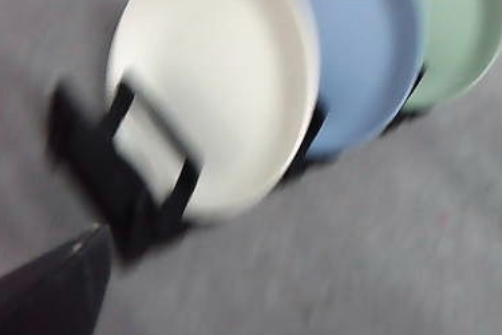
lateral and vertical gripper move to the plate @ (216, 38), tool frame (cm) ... left by 8, down by 4
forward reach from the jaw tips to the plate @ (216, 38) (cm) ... 37
